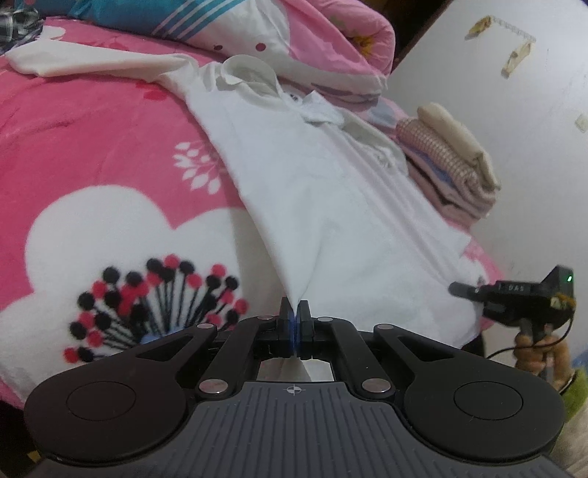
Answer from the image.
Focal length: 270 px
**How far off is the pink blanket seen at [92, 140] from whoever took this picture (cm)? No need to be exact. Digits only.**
17

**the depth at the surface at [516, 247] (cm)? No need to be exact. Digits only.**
109

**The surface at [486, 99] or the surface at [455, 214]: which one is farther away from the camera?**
surface at [486, 99]

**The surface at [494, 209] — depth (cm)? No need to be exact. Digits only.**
120

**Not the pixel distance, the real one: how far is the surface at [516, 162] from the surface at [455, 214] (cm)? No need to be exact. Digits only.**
97

